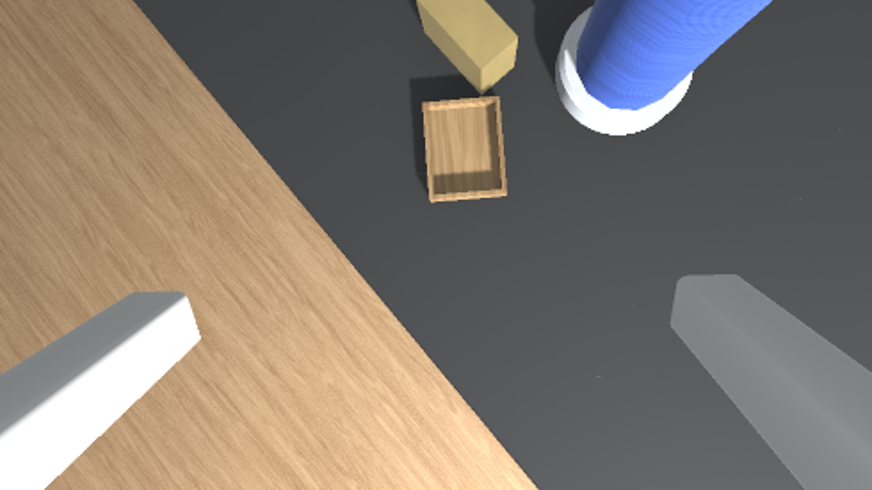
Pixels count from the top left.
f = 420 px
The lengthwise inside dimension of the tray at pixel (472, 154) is 63 millimeters.
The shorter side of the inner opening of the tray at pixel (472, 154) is 48 millimeters.
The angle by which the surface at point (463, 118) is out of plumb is 89°.
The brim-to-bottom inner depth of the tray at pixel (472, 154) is 8 millimeters.
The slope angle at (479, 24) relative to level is 0°.
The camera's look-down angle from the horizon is 83°.
